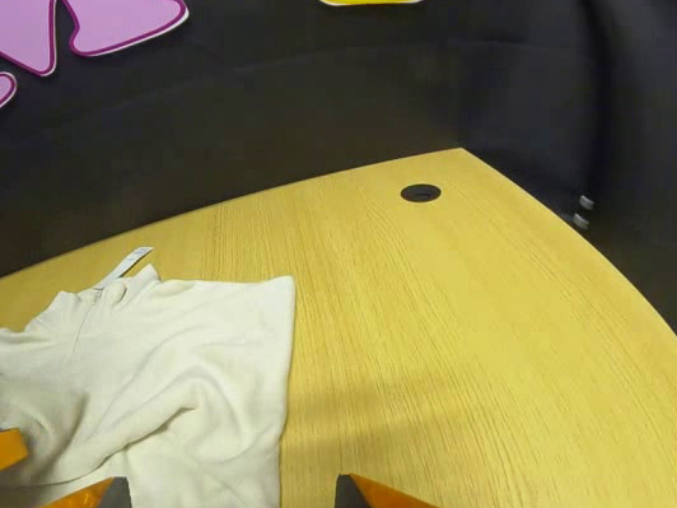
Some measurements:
The camera sees the wooden table at pixel (491, 352) at a depth of 32.5 cm.
The camera sees the spot at pixel (442, 363) at a depth of 32.4 cm.
The camera sees the spot at pixel (359, 451) at a depth of 26.4 cm.
The camera sees the spot at pixel (546, 429) at a depth of 25.1 cm.
The camera sees the spot at pixel (102, 22) at a depth of 39.7 cm.
The camera sees the spot at pixel (219, 483) at a depth of 24.3 cm.
